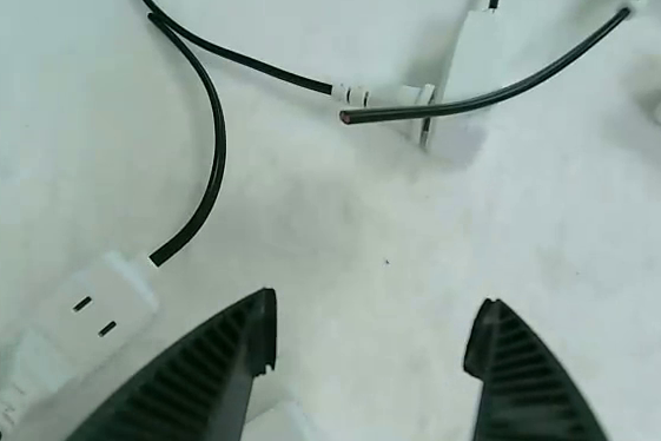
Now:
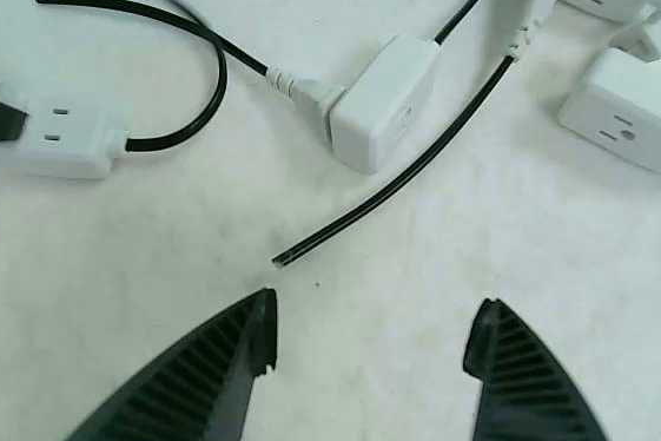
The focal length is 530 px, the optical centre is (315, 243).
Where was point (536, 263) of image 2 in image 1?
[617, 264]
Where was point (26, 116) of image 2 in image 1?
moved
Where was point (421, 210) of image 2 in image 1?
[500, 199]
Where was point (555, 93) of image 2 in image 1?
[652, 89]
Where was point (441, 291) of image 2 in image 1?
[514, 284]
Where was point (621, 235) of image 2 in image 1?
out of view
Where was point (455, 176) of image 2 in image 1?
[539, 166]
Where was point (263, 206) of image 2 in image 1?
[336, 181]
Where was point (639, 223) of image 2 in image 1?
out of view
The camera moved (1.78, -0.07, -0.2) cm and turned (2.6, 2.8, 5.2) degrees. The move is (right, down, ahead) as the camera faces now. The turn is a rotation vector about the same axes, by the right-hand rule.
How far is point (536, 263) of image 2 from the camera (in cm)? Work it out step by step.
Same point in image 1: (617, 264)
Lens distortion: small
Corrected for the turn = (617, 264) rotated by (-2.6, -2.8, -5.2) degrees = (586, 262)
Parallax in x = 586 - 536 = 50 px
Pixels from centre = 586 - 315 = 271 px
Depth = (focal length * move right - pixels from centre * move ahead) / parallax = (530 * 1.78 - 271 * (-0.2)) / 50 = (943.4 - (-54.2)) / 50 = 997.6 / 50 = 20.0 cm
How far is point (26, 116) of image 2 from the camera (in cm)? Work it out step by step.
Same point in image 1: it moved, so can't triangulate
Depth ~ 21.4 cm
